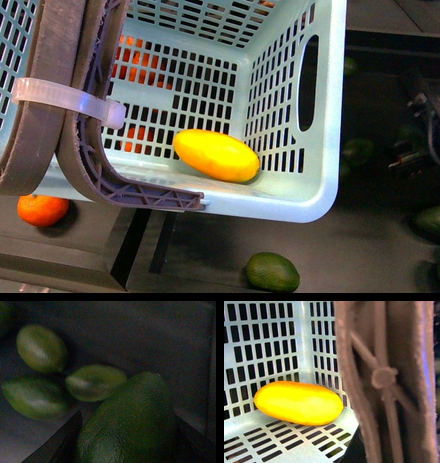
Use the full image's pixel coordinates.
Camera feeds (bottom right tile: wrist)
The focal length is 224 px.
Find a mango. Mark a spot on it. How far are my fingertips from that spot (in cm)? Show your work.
Where the fingertips would meet: pixel (381, 402), depth ≈ 10.2 cm
Mango: pixel (298, 402), depth ≈ 28.6 cm
Forward = object depth - fingertip depth = 28.6 - 10.2 = 18.4 cm
Right of the fingertips ≈ -8.7 cm
Down from the fingertips ≈ 3.4 cm
Straight-line distance = √(forward² + right² + down²) = √(18.4² + (-8.7)² + 3.4²) = 20.6 cm
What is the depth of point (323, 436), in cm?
28.0
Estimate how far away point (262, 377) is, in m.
0.309
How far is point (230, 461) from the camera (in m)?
0.249
